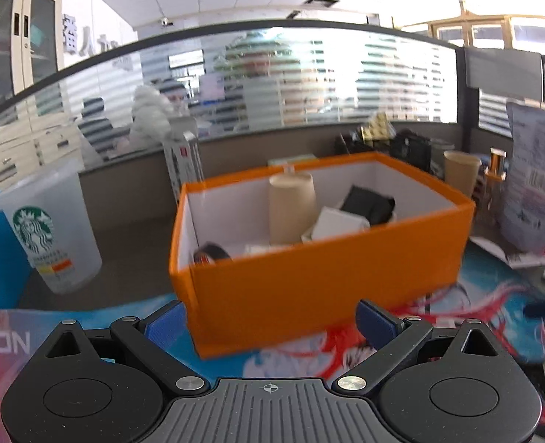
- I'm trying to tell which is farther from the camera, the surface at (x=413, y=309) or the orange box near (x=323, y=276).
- The surface at (x=413, y=309)
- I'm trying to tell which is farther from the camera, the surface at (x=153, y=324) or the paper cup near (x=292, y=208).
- The paper cup near (x=292, y=208)
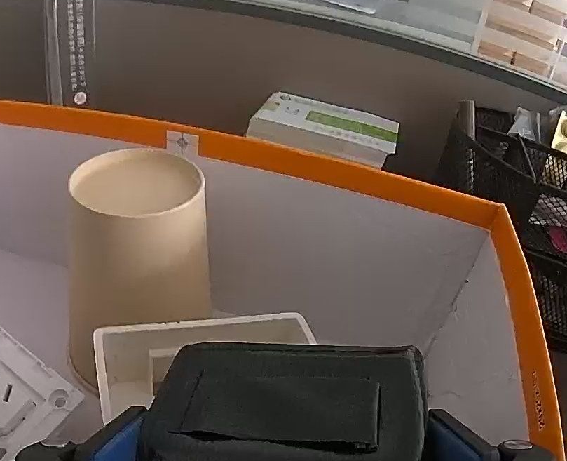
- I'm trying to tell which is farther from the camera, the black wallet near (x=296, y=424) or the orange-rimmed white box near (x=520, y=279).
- The orange-rimmed white box
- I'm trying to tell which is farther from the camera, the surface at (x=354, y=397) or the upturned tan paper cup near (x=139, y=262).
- The upturned tan paper cup near (x=139, y=262)
